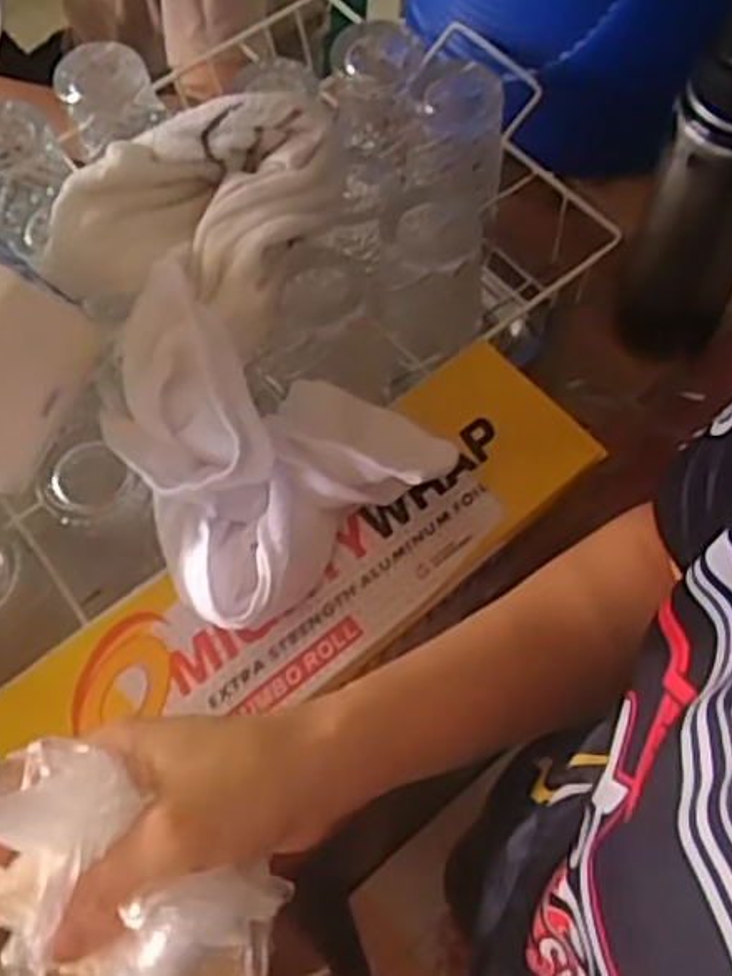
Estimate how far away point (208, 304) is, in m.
0.469
